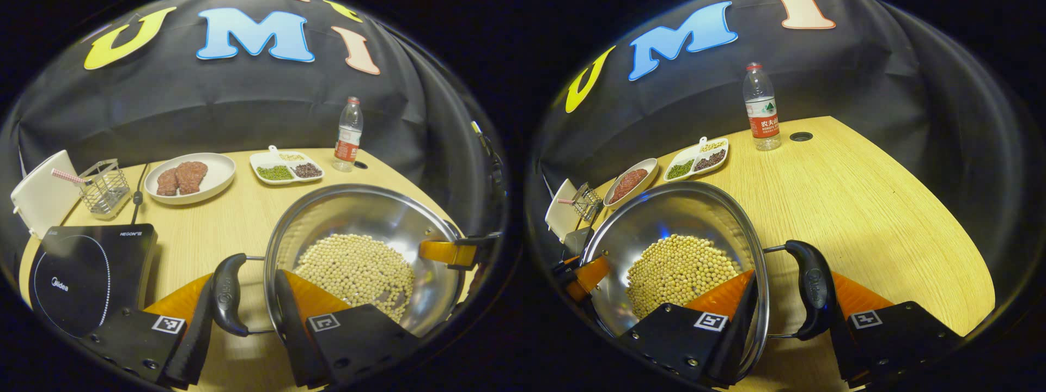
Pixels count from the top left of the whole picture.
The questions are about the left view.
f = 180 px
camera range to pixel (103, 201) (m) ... 0.229
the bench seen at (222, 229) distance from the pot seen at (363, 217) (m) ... 0.213
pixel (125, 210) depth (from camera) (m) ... 0.281
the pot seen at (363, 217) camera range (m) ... 0.221
